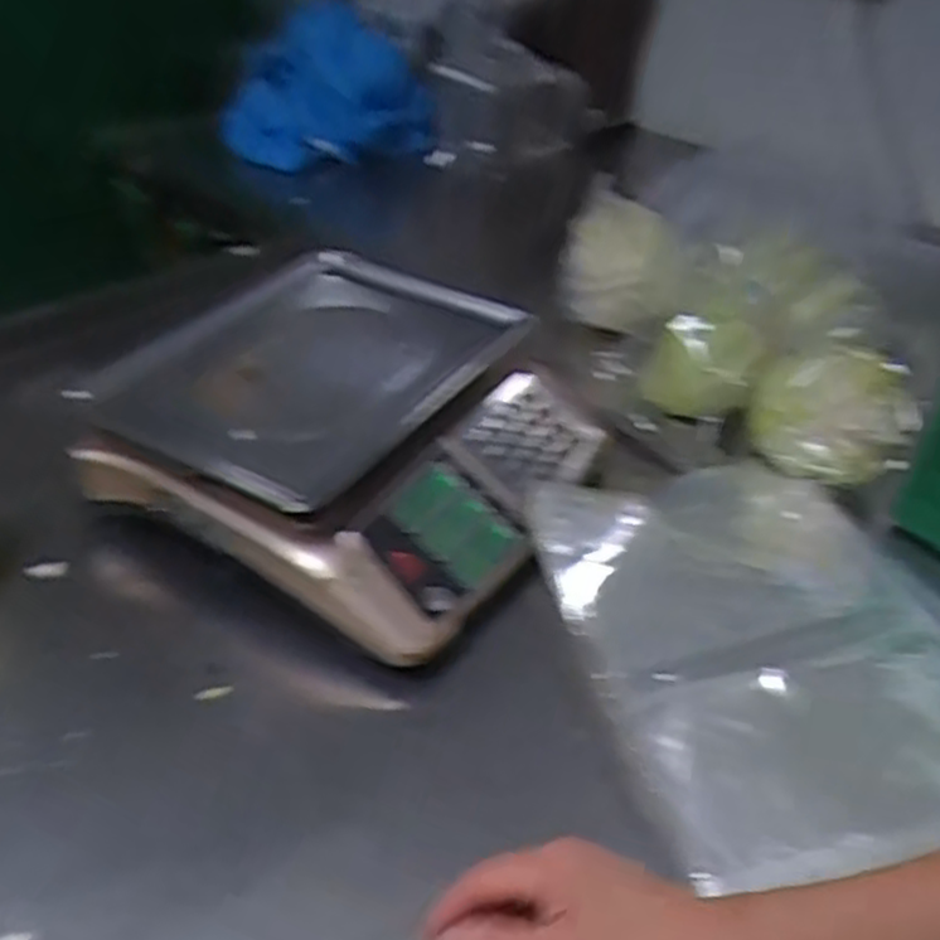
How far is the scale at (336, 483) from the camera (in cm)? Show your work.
Opposite edges: (146, 343), (533, 557)
True size: about 35.0 cm
Apparent size = sqrt((533 - 146)^2 + (557 - 343)^2) = 442 px
Focal length: about 940 px
Distance from the camera = focal length * true size / apparent size = 940 * 35.0 / 442 = 74.4 cm
